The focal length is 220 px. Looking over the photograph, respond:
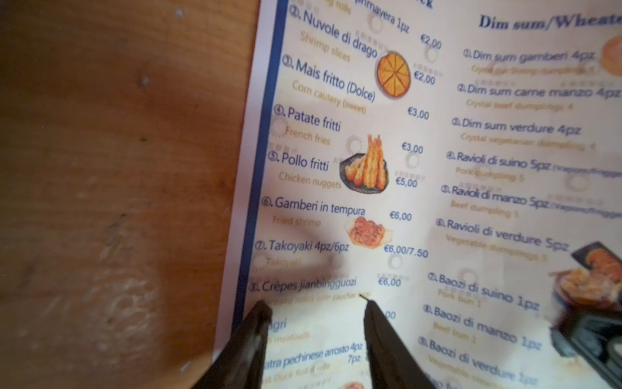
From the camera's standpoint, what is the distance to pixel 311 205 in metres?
0.096

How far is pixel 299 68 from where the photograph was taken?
0.088m

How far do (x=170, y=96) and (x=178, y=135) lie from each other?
1.2 cm

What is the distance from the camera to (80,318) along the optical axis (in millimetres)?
70

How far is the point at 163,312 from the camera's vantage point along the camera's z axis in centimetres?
7.9

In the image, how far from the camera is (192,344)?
8.4 cm

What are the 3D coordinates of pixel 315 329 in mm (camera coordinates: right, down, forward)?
(0, 64, 105)

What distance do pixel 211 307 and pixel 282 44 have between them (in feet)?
0.328

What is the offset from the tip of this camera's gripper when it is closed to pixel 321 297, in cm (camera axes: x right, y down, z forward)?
(0.3, -0.2, 0.9)

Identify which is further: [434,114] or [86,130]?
[434,114]

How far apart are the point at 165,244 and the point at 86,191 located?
0.089 ft

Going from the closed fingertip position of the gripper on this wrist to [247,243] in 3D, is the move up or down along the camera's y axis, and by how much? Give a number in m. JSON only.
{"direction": "up", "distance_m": 0.030}

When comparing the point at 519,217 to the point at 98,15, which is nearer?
the point at 98,15

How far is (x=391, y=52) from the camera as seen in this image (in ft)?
0.337

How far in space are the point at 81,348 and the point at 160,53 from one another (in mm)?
93

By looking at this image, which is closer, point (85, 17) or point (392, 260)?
point (85, 17)

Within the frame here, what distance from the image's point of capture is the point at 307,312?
10.2 cm

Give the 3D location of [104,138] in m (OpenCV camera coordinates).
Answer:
(-0.066, -0.015, 0.068)

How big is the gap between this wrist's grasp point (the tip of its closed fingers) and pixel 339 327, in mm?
24

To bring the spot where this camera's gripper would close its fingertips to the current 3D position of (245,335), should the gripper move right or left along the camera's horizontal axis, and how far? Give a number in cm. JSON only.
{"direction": "left", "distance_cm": 2.3}

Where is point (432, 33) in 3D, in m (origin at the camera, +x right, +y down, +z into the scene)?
(0.059, -0.073, 0.109)

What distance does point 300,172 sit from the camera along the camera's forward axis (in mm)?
93

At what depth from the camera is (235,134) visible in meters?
0.082
